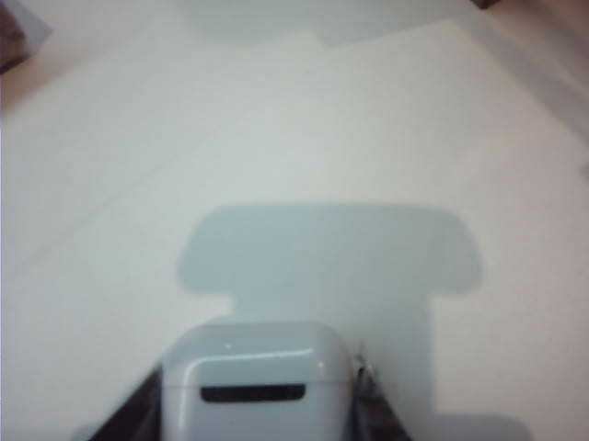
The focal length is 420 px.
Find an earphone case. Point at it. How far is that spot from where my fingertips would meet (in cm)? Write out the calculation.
Where the fingertips would meet: at (261, 388), depth ≈ 9.5 cm
Earphone case: at (256, 387), depth ≈ 8.3 cm
Ahead = object depth - fingertip depth = 8.3 - 9.5 = -1.2 cm
Right of the fingertips ≈ 0.0 cm
Down from the fingertips ≈ -0.5 cm
Distance = √(ahead² + right² + down²) = √((-1.2)² + 0.0² + (-0.5)²) = 1.3 cm
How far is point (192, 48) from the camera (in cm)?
14.2
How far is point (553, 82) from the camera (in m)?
0.135
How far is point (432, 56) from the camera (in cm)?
13.9
